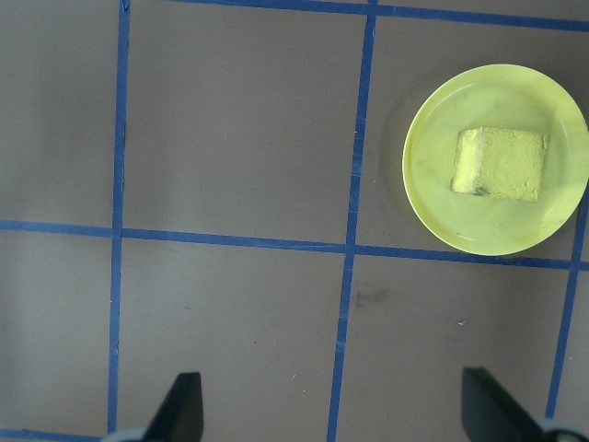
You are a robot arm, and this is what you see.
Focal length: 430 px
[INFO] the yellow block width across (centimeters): 8.0
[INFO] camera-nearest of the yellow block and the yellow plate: yellow block
